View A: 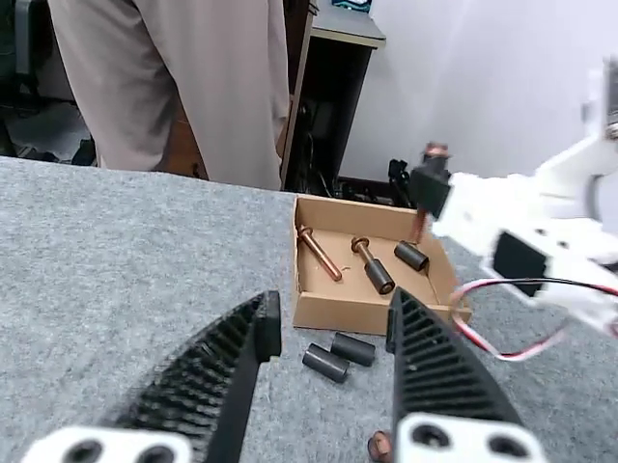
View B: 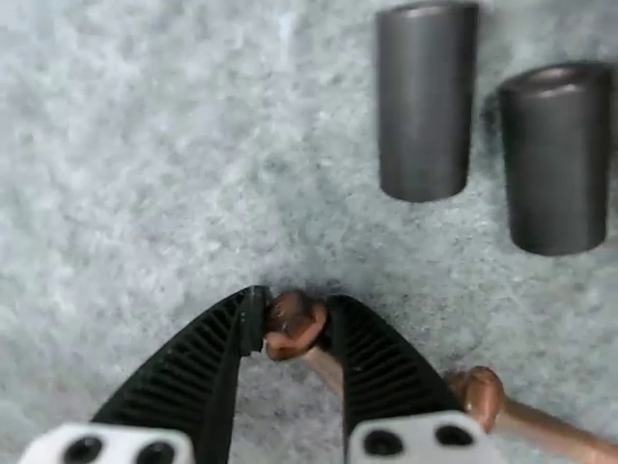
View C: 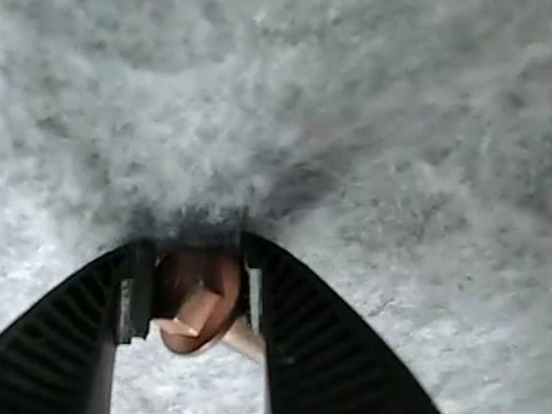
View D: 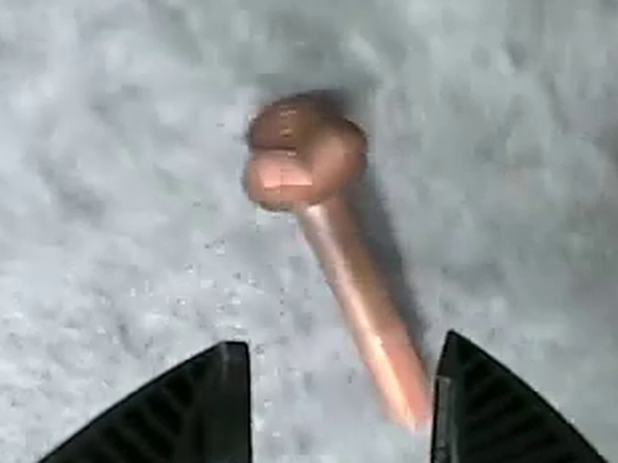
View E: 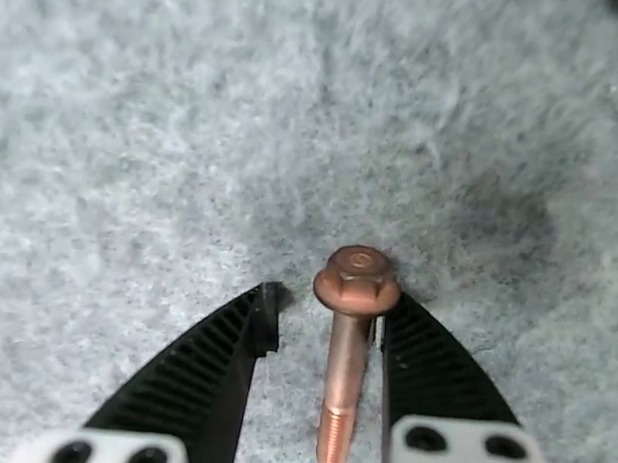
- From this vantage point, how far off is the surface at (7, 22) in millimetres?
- That's 89 millimetres.
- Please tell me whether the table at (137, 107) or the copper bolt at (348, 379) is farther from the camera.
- Farther: the copper bolt
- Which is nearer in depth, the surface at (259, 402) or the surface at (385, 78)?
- The surface at (385, 78), by the look of it.
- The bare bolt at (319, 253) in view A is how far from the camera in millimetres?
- 437 millimetres, roughly.
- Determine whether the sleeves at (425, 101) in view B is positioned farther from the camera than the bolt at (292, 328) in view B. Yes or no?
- No
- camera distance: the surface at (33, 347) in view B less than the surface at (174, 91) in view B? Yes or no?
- No
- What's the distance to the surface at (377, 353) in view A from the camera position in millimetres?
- About 358 millimetres from the camera.
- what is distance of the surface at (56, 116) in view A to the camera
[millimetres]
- Looks like 1557 millimetres.
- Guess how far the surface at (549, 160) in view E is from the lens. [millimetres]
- Its depth is about 105 millimetres.
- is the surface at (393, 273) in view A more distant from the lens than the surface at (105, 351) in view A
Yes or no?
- Yes
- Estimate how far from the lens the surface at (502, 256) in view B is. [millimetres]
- It's 99 millimetres away.
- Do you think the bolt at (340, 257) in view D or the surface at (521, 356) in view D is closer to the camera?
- the bolt at (340, 257) in view D
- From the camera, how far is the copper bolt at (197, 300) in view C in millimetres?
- Looks like 112 millimetres.
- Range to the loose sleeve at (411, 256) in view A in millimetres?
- Somewhere near 439 millimetres.
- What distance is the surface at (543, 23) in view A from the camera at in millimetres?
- About 1158 millimetres.
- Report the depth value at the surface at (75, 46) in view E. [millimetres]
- Around 91 millimetres.
